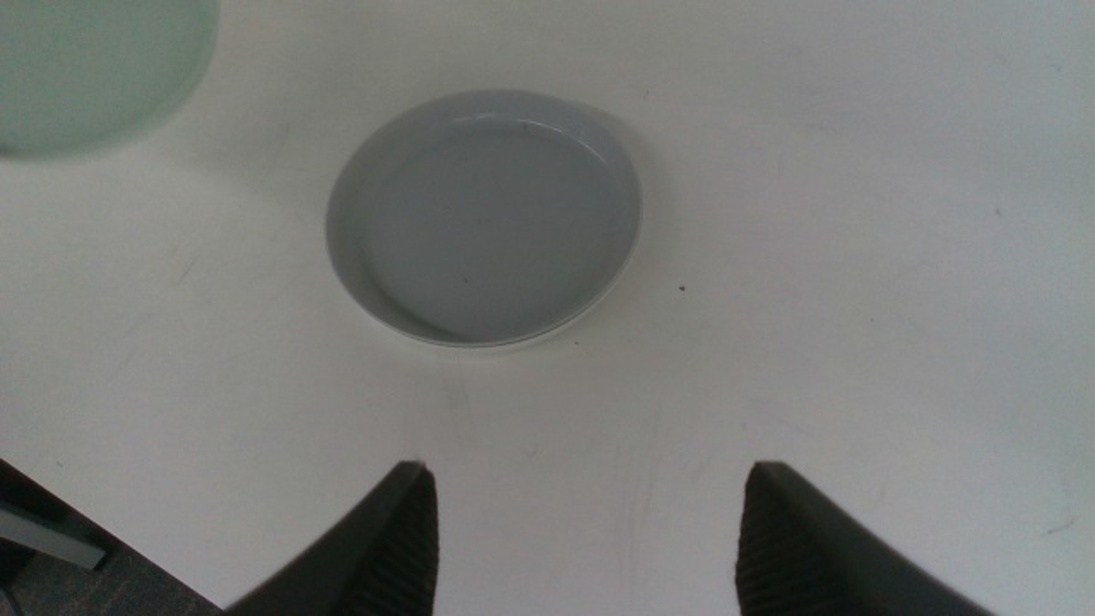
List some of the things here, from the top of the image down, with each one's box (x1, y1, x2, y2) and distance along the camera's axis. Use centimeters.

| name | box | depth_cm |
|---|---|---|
| light green plate | [0, 0, 219, 157] | 41.9 |
| gray round tray | [327, 91, 642, 347] | 46.6 |

